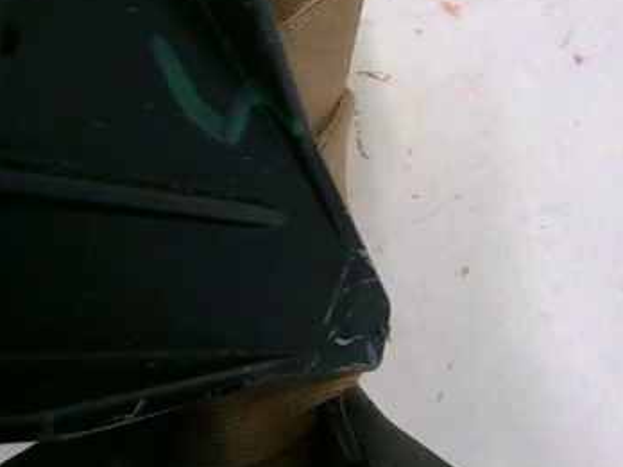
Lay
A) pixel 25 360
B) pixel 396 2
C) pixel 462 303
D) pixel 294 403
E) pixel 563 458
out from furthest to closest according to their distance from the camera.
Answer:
pixel 563 458 → pixel 462 303 → pixel 396 2 → pixel 294 403 → pixel 25 360

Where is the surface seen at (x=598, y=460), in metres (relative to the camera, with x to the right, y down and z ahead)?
(0.096, 0.076, 0.236)

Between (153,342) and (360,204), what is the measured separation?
12.2 centimetres

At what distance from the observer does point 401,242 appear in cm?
20.3

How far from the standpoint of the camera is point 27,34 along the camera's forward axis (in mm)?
67

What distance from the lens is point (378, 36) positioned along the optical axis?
191 mm

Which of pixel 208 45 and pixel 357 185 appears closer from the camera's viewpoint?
pixel 208 45

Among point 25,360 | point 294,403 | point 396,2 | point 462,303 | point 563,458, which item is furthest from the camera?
point 563,458

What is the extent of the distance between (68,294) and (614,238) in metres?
0.190

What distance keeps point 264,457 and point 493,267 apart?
115 mm

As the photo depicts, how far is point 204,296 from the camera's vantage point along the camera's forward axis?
0.088 m

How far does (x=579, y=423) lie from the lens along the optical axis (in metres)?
0.231

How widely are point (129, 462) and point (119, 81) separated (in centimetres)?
5.7

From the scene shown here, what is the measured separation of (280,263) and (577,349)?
0.159 meters

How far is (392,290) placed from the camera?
0.674 feet

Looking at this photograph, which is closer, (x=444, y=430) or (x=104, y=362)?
(x=104, y=362)

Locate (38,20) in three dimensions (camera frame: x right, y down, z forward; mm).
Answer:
(-26, -21, 68)

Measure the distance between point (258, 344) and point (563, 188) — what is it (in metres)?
0.145

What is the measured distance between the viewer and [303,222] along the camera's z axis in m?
0.099

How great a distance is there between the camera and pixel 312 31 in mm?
118

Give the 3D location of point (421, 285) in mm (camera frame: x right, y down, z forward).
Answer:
(32, 15, 207)

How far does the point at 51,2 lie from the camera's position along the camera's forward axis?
0.226 feet

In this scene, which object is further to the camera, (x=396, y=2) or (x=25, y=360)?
(x=396, y=2)
